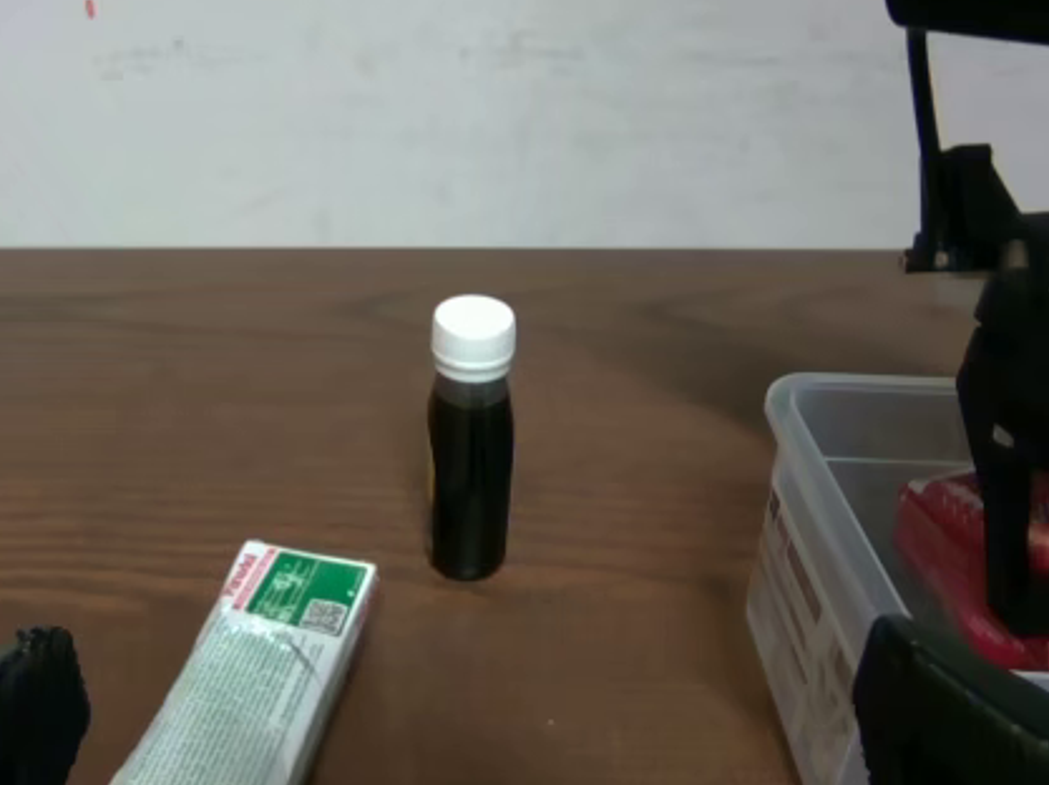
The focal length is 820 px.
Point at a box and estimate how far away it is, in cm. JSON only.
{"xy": [220, 763], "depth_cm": 23.3}
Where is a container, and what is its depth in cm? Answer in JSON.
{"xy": [866, 426], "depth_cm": 28.3}
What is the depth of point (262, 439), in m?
0.413
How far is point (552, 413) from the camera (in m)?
0.438
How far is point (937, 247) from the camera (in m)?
0.263
